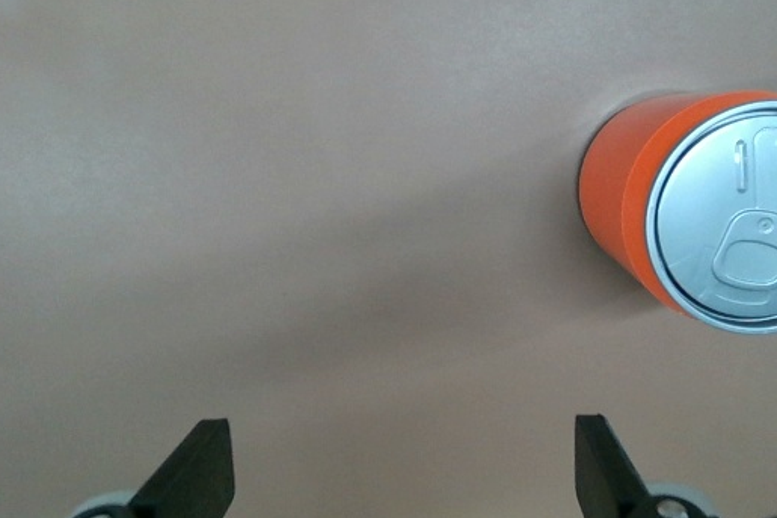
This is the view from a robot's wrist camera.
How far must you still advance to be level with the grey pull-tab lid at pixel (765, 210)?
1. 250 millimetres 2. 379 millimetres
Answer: 1. 250 millimetres
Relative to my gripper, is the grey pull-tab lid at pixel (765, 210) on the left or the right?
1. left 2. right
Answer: 2. right
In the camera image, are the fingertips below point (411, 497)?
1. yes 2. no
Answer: 2. no
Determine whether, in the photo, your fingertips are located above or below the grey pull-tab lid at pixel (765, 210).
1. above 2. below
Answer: 2. below
